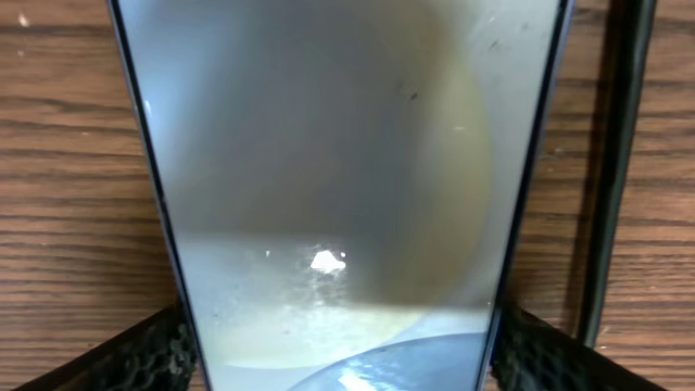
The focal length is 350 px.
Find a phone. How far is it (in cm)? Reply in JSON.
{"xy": [341, 114], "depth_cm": 6.6}
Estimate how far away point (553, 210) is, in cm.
8.1
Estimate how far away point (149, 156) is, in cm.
7.3
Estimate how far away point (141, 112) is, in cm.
6.9
